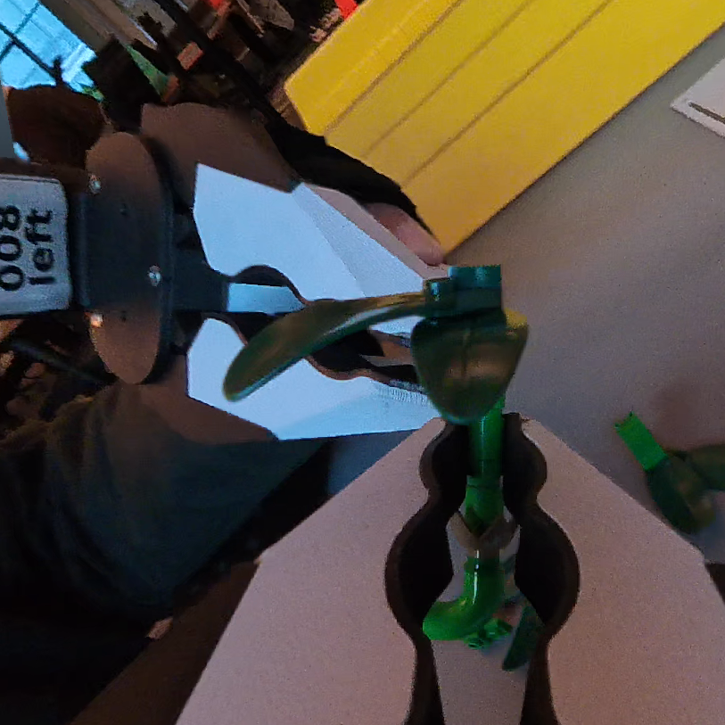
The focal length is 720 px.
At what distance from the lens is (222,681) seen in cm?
7.7

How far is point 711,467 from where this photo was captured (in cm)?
20.2

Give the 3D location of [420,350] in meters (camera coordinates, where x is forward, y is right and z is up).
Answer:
(0.116, 0.010, 0.001)

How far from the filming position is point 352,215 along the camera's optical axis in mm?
178

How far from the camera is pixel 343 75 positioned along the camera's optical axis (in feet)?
1.943

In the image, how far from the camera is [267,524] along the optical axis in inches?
13.97

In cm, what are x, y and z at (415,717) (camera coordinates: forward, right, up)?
(6.9, 0.5, -3.7)

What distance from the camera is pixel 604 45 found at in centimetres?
38.8

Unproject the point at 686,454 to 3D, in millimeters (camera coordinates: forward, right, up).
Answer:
(214, 104, -30)

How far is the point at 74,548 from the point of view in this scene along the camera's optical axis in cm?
40.3

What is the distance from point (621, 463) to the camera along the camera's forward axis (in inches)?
9.41

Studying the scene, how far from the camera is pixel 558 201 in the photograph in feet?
1.311
